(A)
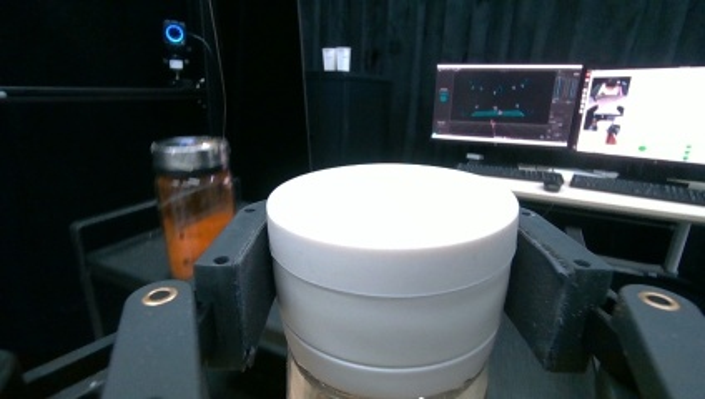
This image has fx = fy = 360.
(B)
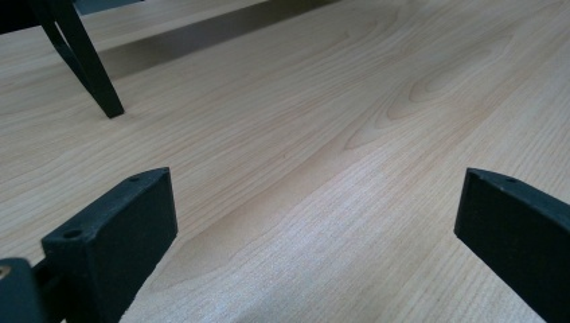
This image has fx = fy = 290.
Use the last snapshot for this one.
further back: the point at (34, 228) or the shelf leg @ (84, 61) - the shelf leg @ (84, 61)
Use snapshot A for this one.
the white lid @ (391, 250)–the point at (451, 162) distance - 2.2 metres
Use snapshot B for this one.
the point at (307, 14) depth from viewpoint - 0.3 metres
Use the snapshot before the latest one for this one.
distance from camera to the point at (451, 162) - 2.2 metres
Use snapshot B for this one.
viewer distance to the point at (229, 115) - 0.2 metres
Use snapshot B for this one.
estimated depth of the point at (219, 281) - 0.1 metres
